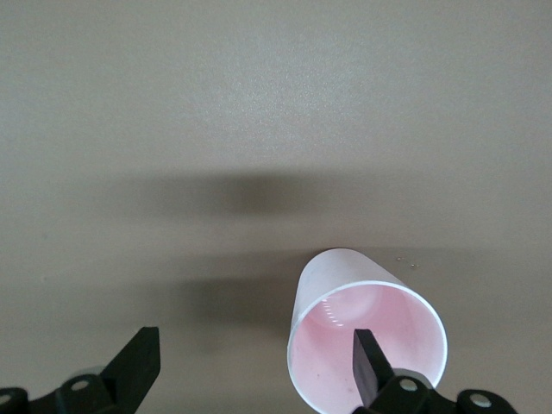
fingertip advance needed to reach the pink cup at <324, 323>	0.067 m
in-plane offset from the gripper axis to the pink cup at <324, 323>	0.042 m right, 0.022 m down
